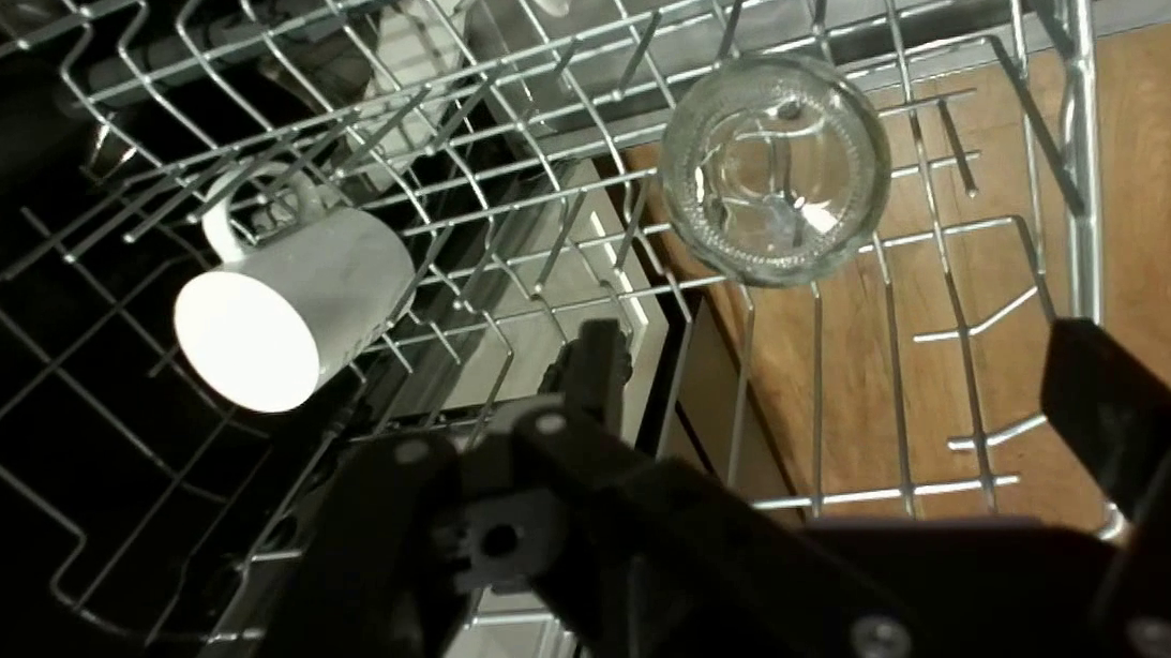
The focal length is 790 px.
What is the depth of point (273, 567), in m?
0.454
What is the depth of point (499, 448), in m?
0.115
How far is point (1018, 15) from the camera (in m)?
0.302
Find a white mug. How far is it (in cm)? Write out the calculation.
Position in the image: (279, 316)
Edge pixels: (218, 391), (326, 211)
Size in the image = √((326 − 218)² + (391 − 211)²) = 210 px
Physical size ≈ 11.1 cm
Distance from the camera = focal length × physical size ÷ size in the image = 790 × 11.1 ÷ 210 = 41.8 cm
